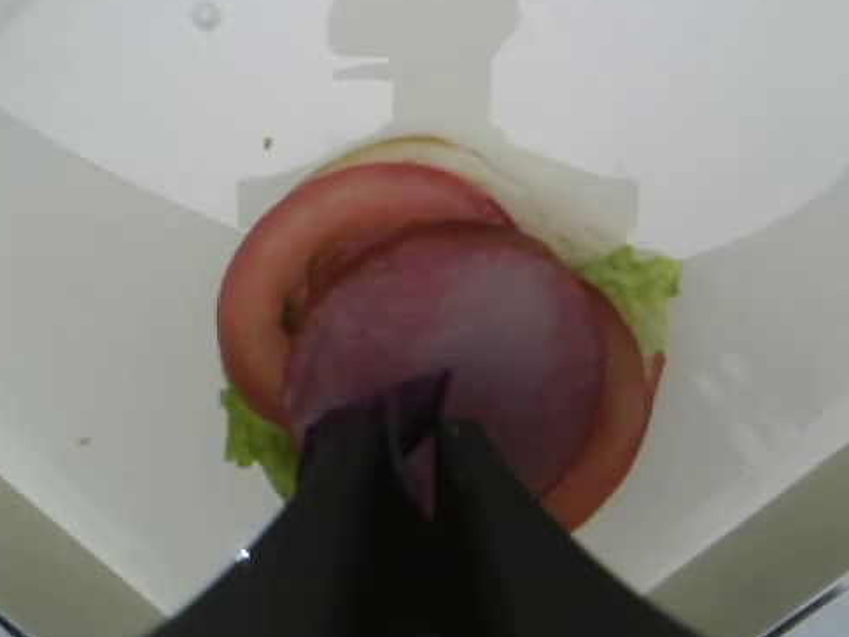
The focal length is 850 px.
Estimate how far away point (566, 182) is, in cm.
18.7
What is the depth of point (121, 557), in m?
0.218
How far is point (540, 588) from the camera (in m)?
0.075
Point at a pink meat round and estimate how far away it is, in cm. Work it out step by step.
Pixel: (475, 303)
Opposite edges: (311, 311), (600, 381)
Size in pixels = sqrt((600 - 311)^2 + (381 - 311)^2) = 297 px
Real size ≈ 5.6 cm
Distance = focal length * real size / size in pixels = 850 * 5.6 / 297 = 16.0 cm
